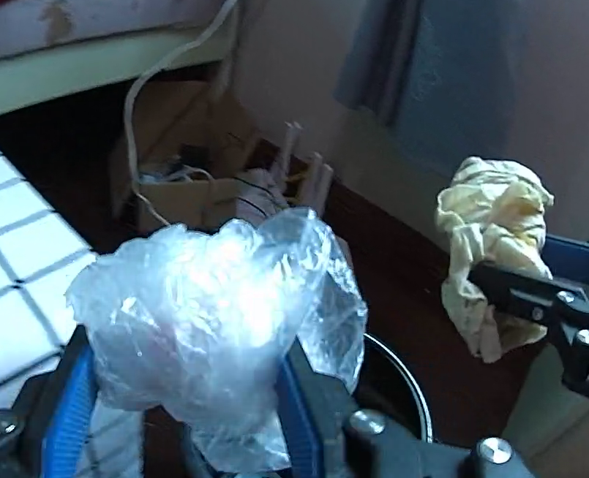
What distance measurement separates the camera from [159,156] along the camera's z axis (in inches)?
39.21

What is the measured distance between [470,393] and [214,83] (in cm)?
86.8

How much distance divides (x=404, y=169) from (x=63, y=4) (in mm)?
708

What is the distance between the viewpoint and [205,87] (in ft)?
3.228

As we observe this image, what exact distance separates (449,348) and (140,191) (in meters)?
0.653

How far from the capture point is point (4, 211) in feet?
0.635

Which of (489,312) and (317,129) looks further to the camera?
(317,129)

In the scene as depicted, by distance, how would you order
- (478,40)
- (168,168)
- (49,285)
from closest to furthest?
(49,285)
(478,40)
(168,168)

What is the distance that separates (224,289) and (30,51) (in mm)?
706

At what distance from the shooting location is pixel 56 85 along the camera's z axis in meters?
0.668

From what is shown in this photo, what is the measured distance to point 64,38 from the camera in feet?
2.032

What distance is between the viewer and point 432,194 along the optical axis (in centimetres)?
87.9

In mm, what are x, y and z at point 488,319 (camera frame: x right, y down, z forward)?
(81, 32, 169)

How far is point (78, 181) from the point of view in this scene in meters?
0.925

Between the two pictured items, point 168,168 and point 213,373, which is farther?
point 168,168

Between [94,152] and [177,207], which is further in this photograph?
[94,152]

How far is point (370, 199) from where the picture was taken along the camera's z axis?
0.973 metres

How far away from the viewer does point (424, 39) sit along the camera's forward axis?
590mm

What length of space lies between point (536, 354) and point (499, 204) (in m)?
0.828

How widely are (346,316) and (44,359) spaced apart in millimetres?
113

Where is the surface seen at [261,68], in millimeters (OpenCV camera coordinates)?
(-64, -398, 993)

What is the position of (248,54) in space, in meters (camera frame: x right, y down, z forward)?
(-0.094, -0.437, 0.996)

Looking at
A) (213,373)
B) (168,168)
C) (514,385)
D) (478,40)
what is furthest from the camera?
(168,168)
